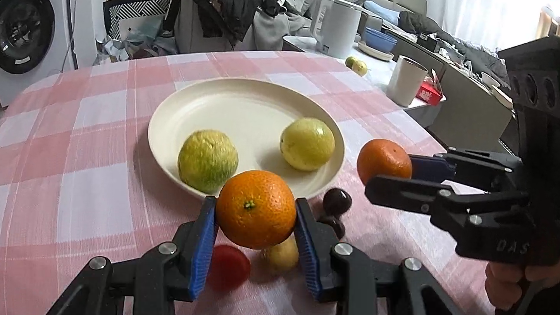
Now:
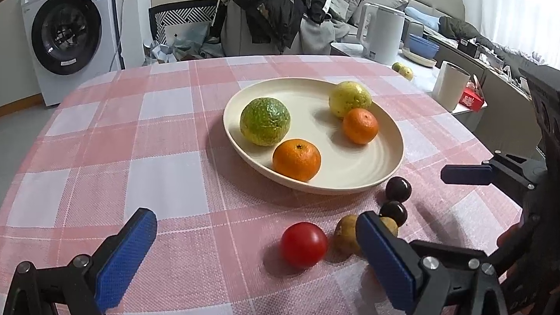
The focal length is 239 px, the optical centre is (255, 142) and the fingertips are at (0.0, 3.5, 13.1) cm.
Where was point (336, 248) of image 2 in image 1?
[262, 271]
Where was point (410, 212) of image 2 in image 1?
[350, 224]
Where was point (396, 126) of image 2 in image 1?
[338, 129]
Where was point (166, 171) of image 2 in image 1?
[95, 184]
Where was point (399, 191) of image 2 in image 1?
[337, 203]
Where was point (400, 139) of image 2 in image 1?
[341, 144]
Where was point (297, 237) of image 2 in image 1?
[219, 261]
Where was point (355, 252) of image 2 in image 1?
[282, 273]
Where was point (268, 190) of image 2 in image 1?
[192, 205]
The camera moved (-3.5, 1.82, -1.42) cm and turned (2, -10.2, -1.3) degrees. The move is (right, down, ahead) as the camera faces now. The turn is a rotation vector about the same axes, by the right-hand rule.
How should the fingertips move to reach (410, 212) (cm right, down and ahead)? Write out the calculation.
Same point in image 1: (350, 224)
Lens distortion: too large to triangulate
Depth ≈ 21.3 cm
Right of the camera ≈ 17.0 cm
Down from the camera ≈ 7.7 cm
From the fingertips = (right, down, depth) − fingertips = (17.0, 7.7, 21.3) − (0.0, 3.5, 13.1) = (17.0, 4.2, 8.2) cm
Between the fingers? no
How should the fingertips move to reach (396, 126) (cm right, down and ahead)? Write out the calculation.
Same point in image 1: (338, 129)
Lens distortion: too large to triangulate
Depth ≈ 28.4 cm
Right of the camera ≈ 19.2 cm
Down from the camera ≈ -2.1 cm
From the fingertips = (right, down, depth) − fingertips = (19.2, -2.1, 28.4) − (0.0, 3.5, 13.1) = (19.2, -5.6, 15.3) cm
Between the fingers? no
